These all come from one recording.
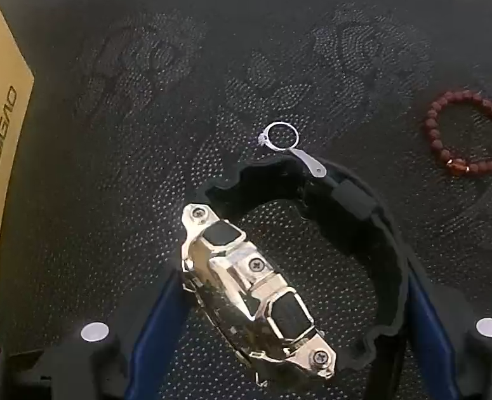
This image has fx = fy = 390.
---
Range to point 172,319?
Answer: 95 mm
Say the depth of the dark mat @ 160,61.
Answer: 235 mm
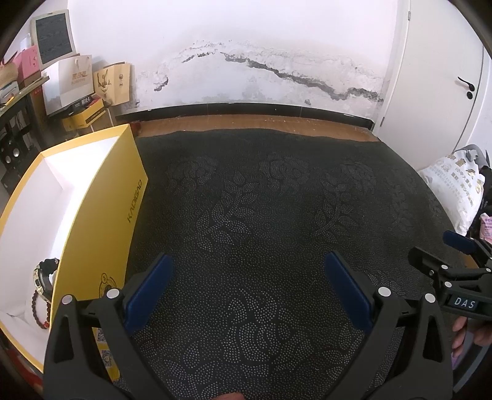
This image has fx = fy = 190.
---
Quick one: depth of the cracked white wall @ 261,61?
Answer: 1147 mm
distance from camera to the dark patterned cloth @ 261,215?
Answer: 256 mm
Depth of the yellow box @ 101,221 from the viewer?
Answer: 148 mm
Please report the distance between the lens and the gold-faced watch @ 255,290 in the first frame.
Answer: 77 mm
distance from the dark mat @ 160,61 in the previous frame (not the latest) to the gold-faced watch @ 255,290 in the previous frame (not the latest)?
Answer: 199 mm
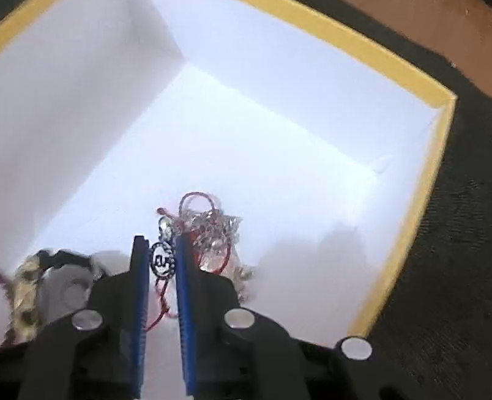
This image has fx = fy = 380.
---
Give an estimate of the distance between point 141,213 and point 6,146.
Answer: 111 mm
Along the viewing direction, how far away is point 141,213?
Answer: 246 mm
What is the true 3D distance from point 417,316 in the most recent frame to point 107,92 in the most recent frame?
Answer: 293 mm
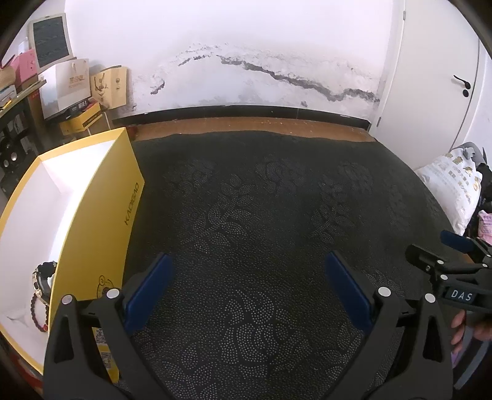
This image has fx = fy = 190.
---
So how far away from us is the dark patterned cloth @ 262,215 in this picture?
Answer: 259 mm
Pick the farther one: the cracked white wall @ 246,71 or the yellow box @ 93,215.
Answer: the cracked white wall
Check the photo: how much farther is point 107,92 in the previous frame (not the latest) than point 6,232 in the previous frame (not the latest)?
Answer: 44 mm
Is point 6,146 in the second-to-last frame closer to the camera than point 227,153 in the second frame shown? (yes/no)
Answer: yes
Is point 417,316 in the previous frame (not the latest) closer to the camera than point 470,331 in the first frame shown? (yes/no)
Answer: no
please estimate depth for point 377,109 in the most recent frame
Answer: 1350 mm
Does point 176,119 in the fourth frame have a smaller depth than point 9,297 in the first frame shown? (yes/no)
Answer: no
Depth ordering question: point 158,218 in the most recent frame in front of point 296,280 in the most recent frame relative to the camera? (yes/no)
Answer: no
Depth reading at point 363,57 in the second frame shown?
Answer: 1034 mm
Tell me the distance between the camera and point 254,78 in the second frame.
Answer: 1246 mm
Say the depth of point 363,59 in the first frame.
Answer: 238 mm
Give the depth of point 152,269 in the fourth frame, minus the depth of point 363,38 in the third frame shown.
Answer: -92 mm
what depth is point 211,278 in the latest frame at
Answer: 196 mm
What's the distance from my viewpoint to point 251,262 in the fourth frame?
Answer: 212 mm
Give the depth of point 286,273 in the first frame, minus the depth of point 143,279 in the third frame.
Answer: 88 mm
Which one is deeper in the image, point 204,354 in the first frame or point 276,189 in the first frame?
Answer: point 204,354 in the first frame
